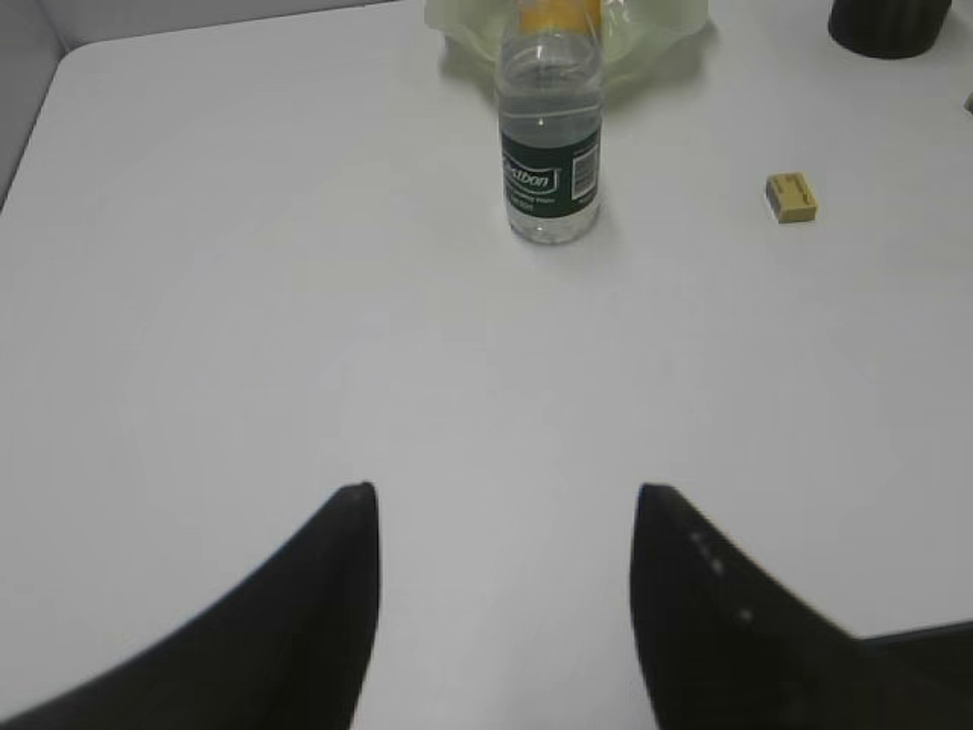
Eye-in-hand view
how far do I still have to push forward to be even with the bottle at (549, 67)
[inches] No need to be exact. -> 12 inches
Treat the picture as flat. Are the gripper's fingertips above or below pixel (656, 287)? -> Below
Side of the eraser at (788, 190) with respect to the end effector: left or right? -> Right
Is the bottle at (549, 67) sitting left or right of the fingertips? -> Right
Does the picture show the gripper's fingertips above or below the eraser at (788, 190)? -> Below
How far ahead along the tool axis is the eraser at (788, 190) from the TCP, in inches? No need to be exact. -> 14 inches
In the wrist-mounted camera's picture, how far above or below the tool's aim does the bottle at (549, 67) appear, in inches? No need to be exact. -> 3 inches up
